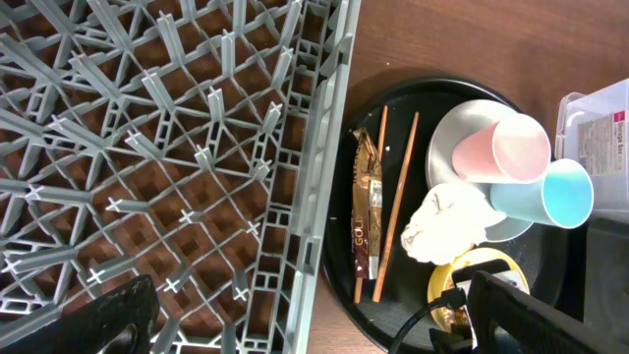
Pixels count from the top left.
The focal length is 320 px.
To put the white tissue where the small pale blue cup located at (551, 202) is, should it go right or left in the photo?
right
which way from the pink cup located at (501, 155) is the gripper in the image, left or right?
left
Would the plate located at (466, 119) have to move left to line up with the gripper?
yes
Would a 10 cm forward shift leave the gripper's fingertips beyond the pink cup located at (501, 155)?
no
